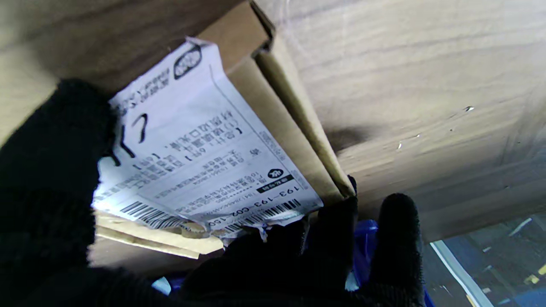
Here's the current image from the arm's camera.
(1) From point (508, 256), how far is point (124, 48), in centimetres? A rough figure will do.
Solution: About 65 centimetres
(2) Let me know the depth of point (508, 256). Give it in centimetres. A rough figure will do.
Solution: About 42 centimetres
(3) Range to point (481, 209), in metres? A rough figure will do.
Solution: About 0.33 metres
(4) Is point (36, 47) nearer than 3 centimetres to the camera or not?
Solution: No
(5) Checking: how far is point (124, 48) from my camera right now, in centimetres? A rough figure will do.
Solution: About 8 centimetres
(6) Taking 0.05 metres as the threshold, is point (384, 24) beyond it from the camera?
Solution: Yes
